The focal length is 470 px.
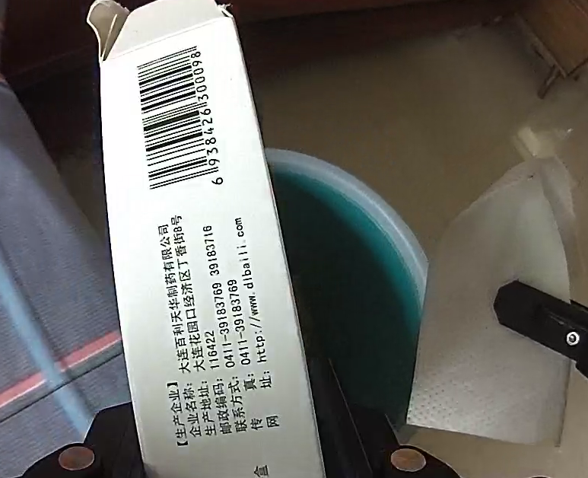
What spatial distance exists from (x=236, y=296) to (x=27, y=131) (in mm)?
187

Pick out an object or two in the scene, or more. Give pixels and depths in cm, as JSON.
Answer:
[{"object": "long white medicine box", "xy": [205, 309], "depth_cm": 8.7}, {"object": "teal trash bin", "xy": [343, 263], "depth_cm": 40.4}]

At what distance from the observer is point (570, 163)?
1.493 meters

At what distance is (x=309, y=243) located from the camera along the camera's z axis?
411 millimetres

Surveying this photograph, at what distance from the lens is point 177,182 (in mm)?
94

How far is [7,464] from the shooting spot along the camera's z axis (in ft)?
0.464

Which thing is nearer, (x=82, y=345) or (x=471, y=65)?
(x=82, y=345)

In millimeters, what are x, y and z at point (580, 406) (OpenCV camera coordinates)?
(764, 420, 1004)

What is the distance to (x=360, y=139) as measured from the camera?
1012 mm

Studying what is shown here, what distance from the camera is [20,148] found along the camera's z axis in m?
0.196

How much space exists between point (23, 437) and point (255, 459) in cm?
12.6

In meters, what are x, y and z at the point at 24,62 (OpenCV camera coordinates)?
(-0.251, -0.172, 0.369)

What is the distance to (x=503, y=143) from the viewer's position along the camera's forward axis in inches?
51.23

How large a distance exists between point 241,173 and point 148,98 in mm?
30

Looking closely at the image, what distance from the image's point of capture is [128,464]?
7.5 centimetres

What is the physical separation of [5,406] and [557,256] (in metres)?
0.228

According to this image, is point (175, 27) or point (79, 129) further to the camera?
point (79, 129)

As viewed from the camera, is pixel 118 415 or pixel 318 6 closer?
pixel 118 415
